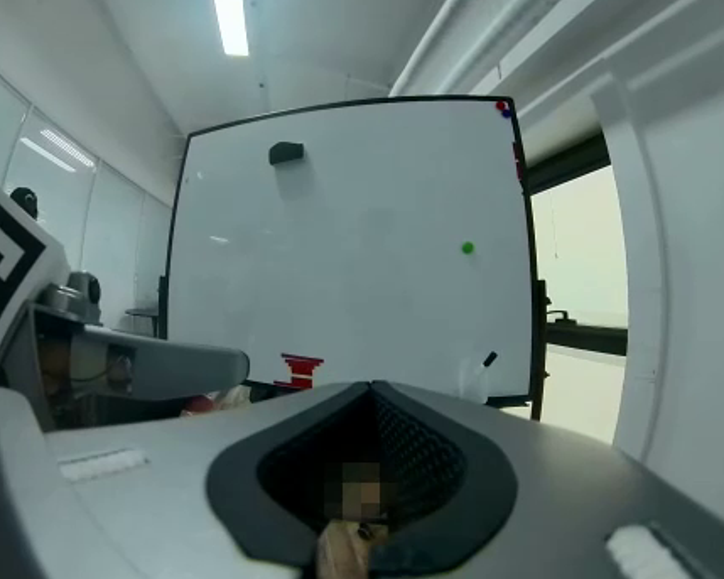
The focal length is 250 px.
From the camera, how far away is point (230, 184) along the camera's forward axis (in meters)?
0.786

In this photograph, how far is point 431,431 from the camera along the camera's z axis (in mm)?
71

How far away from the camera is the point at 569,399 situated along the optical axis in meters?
1.070

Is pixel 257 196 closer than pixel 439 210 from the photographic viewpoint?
No

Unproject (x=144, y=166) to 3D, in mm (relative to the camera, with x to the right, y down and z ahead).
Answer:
(-3197, -1679, 2799)

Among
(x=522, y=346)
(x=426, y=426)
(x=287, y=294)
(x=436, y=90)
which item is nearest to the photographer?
(x=426, y=426)

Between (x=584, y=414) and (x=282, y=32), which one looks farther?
(x=282, y=32)

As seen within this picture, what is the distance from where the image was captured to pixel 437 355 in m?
0.658

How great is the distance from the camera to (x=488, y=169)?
2.048 feet

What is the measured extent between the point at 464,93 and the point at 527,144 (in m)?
0.386

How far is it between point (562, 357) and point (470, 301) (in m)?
0.953

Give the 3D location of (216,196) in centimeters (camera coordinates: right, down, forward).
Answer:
(-51.7, -31.6, 79.6)

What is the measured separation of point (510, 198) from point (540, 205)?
0.793 metres

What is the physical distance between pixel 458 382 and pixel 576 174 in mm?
1100

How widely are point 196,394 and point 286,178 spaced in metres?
0.750

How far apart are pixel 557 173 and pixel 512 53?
604 mm

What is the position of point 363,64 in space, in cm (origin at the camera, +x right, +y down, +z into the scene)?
(-0.2, -226.1, 200.8)

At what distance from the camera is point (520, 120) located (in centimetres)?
85.4

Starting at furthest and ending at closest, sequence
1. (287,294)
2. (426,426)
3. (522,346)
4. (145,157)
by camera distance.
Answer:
(145,157) > (287,294) > (522,346) > (426,426)

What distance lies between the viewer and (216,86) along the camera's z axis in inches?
92.88

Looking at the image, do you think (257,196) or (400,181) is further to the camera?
(257,196)

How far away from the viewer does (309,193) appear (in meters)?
0.727

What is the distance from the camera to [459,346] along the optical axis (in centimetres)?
64.7
